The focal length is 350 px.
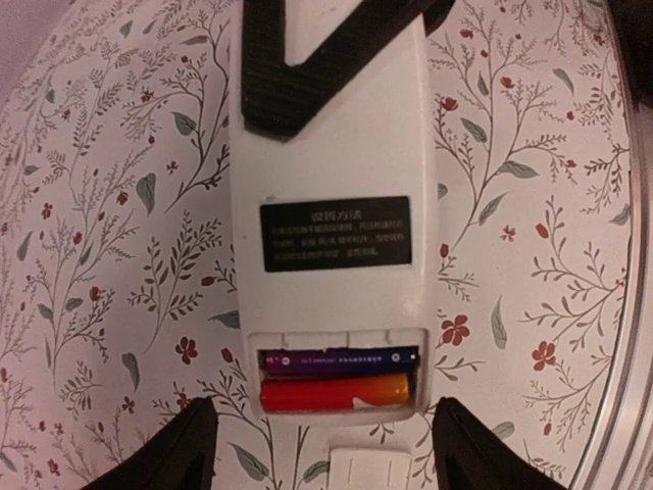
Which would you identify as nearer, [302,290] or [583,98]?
[302,290]

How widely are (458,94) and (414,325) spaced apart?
0.20 m

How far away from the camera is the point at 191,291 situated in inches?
8.53

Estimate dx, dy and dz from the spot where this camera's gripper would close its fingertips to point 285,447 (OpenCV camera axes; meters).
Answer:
(-0.024, 0.074, 0.094)

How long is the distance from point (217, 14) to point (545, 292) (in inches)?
14.18

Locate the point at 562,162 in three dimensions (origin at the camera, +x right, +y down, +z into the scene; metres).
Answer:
(0.170, -0.055, 0.204)

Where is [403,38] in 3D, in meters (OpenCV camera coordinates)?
(0.021, -0.052, 0.079)

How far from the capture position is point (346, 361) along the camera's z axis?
0.299 ft

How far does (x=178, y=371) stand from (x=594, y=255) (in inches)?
11.42

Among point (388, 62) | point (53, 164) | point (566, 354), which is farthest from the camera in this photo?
point (53, 164)

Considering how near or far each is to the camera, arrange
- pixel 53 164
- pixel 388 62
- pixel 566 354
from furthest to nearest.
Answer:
pixel 53 164, pixel 566 354, pixel 388 62

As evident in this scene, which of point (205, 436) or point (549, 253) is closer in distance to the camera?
point (205, 436)

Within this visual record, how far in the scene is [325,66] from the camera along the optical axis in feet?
0.24

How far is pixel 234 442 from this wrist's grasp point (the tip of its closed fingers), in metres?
0.14

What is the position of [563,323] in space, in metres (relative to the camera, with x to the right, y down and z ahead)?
(0.152, 0.053, 0.181)

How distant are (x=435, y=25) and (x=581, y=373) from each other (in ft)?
0.71

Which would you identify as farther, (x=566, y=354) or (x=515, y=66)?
(x=515, y=66)

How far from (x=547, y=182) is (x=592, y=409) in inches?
6.23

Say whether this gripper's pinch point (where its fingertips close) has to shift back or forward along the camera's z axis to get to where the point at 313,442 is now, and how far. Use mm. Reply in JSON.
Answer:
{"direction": "forward", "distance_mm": 92}

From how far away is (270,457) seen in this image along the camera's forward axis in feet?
0.61

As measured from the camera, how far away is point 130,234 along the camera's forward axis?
0.23m

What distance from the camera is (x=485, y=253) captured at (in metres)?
0.20

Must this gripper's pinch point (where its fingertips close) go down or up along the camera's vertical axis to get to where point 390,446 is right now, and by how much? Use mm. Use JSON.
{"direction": "down", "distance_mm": 70}

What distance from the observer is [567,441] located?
161mm

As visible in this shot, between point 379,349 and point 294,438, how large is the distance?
13.6 centimetres

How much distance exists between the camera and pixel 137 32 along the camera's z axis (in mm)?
293

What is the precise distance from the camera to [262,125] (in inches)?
3.09
